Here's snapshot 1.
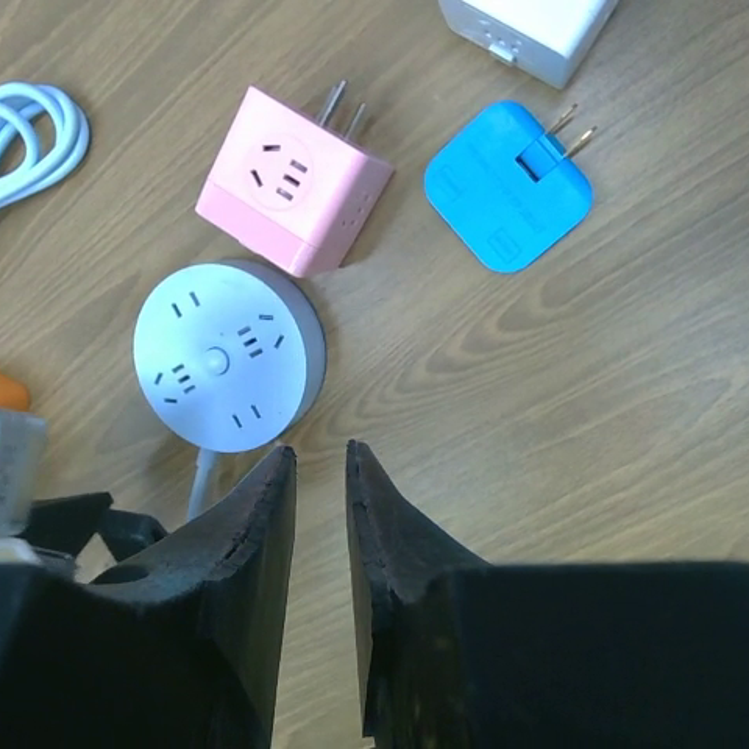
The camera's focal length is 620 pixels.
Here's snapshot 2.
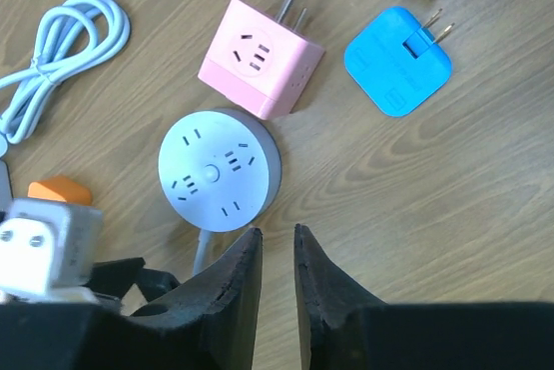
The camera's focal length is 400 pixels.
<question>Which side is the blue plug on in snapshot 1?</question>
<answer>right</answer>
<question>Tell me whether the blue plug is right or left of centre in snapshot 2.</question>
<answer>right</answer>
